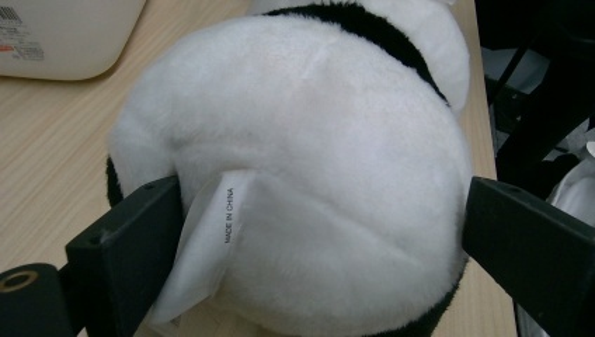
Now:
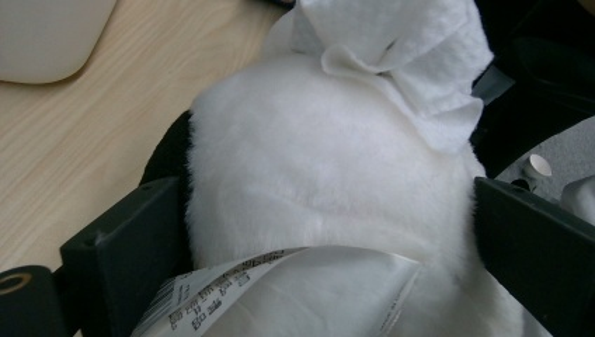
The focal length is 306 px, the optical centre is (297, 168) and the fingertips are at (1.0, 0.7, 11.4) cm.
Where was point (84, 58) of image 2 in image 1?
[116, 55]
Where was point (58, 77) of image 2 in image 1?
[92, 74]
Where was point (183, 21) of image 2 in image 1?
[204, 19]
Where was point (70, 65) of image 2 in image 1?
[103, 61]
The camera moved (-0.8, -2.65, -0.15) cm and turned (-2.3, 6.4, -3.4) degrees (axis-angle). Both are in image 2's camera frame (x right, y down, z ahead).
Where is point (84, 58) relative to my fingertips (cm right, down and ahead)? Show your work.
Same point in image 1: (116, 55)
Lens distortion: small
With the camera's turn undone = (116, 55) rotated by (2.3, -6.4, 3.4) degrees = (71, 19)
Shift in y = 19 - 58 = -39 px
Pixels from centre = 19 - 168 = -149 px
Depth = (focal length * move down - pixels from centre * move ahead) / shift = (306 * (-2.65) - (-149) * (-0.15)) / (-39) = (-810.9 - 22.35) / (-39) = -833.25 / (-39) = 21.4 cm
Right of the camera ≈ -15.1 cm
Down from the camera ≈ -7.8 cm
From the fingertips = (right, down, depth) - fingertips = (-15.1, -7.8, 21.4) - (1.0, 0.7, 11.4) = (-16.1, -8.5, 10.0) cm
Is that point where the fingertips would close? no
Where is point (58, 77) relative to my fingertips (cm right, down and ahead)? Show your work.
Same point in image 1: (92, 74)
Lens distortion: small
With the camera's turn undone = (92, 74) rotated by (2.3, -6.4, 3.4) degrees = (42, 37)
Shift in y = 37 - 77 = -40 px
Pixels from centre = 37 - 168 = -131 px
Depth = (focal length * move down - pixels from centre * move ahead) / shift = (306 * (-2.65) - (-131) * (-0.15)) / (-40) = (-810.9 - 19.65) / (-40) = -830.55 / (-40) = 20.8 cm
Right of the camera ≈ -16.5 cm
Down from the camera ≈ -6.3 cm
From the fingertips = (right, down, depth) - fingertips = (-16.5, -6.3, 20.8) - (1.0, 0.7, 11.4) = (-17.5, -7.0, 9.4) cm
Is that point where the fingertips would close? no
